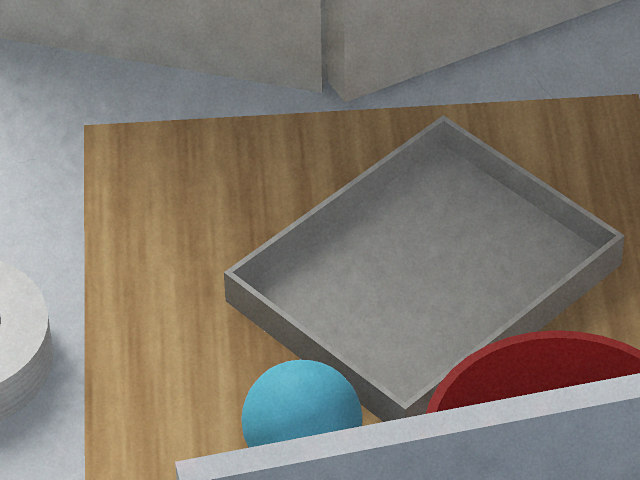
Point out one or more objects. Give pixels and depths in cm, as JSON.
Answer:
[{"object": "tray", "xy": [422, 267], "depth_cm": 85.4}]

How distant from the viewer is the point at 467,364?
719 mm

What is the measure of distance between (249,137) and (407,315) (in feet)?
0.362

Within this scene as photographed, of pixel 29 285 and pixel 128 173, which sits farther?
pixel 128 173

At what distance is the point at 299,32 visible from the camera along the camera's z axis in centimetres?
90.3

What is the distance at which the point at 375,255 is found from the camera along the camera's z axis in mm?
858

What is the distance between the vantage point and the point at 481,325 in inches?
32.85

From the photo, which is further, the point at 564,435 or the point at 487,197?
the point at 487,197

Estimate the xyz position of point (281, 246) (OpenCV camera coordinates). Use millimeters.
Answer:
(-14, 2, 852)

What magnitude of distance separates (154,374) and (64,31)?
175 millimetres

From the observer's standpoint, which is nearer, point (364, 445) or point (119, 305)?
point (364, 445)

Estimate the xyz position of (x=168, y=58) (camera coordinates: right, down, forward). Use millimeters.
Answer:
(-59, -71, 931)

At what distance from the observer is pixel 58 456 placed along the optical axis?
2.629 feet

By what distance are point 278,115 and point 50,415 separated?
0.543 ft

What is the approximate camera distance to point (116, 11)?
0.920 m

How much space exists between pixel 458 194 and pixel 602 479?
13.29 inches

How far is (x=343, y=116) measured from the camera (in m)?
0.913

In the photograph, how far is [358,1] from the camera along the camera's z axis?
882 millimetres
